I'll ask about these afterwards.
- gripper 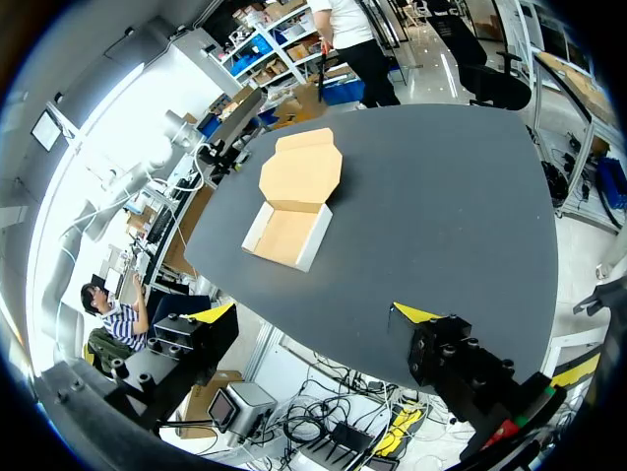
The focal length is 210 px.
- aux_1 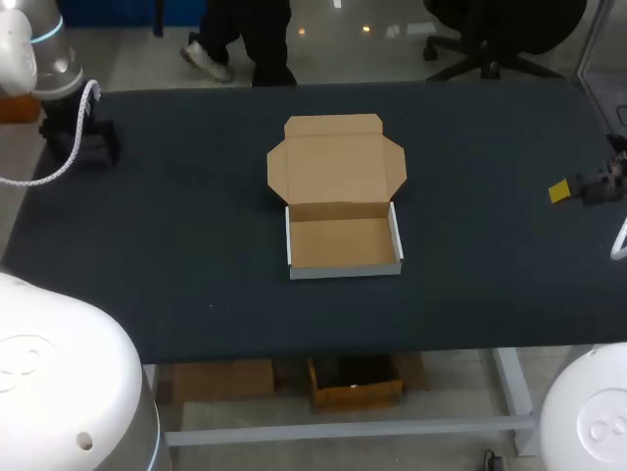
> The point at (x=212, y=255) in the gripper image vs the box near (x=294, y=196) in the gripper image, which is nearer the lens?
The box near (x=294, y=196) in the gripper image.
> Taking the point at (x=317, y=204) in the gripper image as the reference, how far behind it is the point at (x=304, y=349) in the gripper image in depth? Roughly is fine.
621 mm.
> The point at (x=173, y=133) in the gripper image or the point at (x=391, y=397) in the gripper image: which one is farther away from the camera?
The point at (x=391, y=397) in the gripper image.
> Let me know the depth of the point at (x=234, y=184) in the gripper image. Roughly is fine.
805 mm.
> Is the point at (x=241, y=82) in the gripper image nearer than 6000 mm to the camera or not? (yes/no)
Yes.
